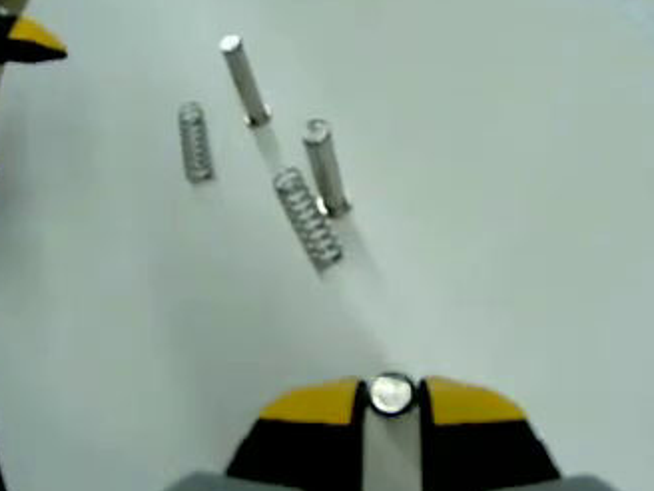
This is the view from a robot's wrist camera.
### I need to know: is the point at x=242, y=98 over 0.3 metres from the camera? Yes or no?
no

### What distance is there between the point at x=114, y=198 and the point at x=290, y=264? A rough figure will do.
0.12 metres

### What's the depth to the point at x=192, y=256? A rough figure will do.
0.21 metres

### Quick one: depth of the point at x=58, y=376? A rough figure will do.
0.19 metres

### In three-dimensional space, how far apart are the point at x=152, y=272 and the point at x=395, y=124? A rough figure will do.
0.16 metres

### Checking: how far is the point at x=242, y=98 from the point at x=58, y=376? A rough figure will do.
0.19 metres

